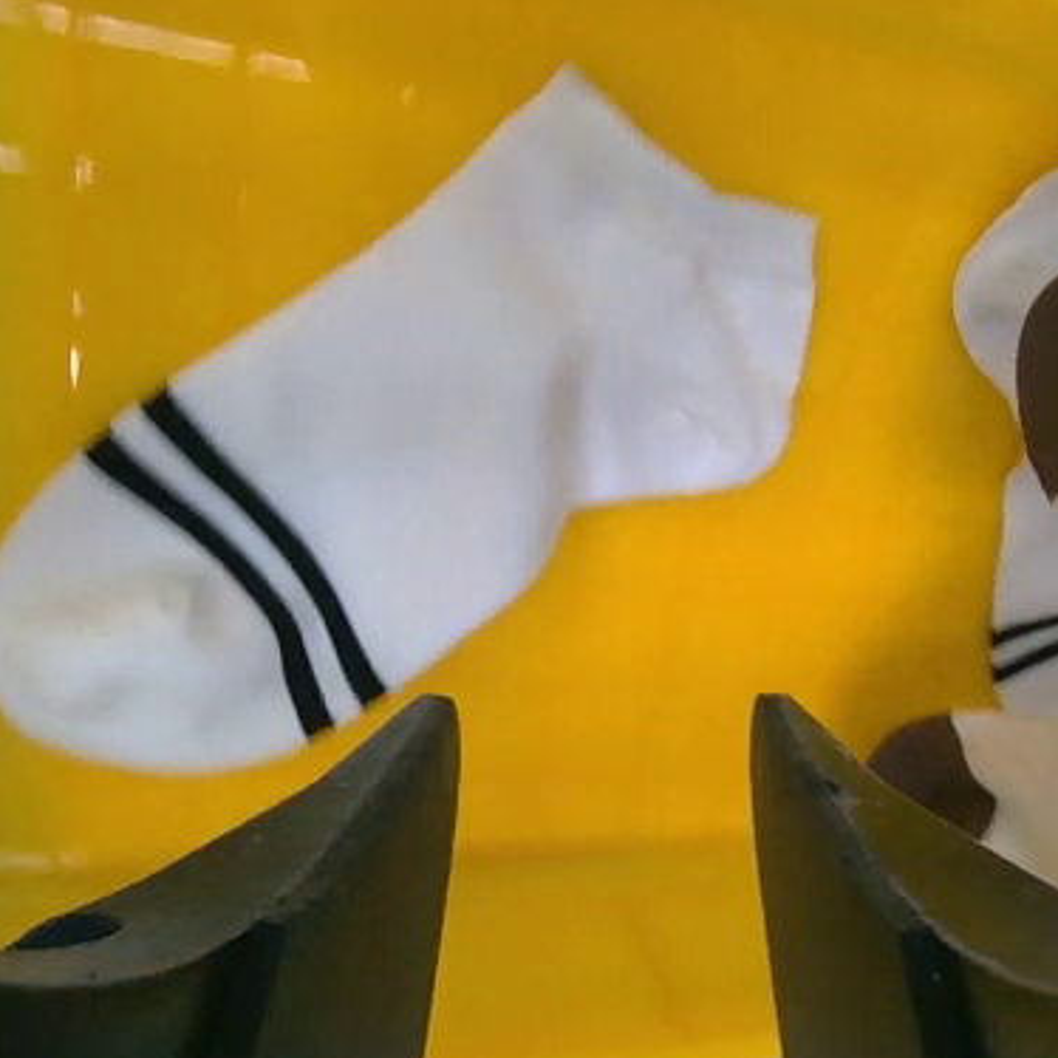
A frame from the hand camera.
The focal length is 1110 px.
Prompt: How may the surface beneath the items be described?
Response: The items rest on a smooth, glossy yellow surface.

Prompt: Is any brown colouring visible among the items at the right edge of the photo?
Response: Yes, brown areas are visible among the items at the right edge.

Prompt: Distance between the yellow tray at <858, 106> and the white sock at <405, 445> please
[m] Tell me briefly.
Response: Approximately 0.121 meters.

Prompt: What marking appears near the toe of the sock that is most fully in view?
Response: Two parallel black stripes

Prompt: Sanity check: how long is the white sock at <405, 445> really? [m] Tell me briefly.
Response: It comes to about 0.186 meters.

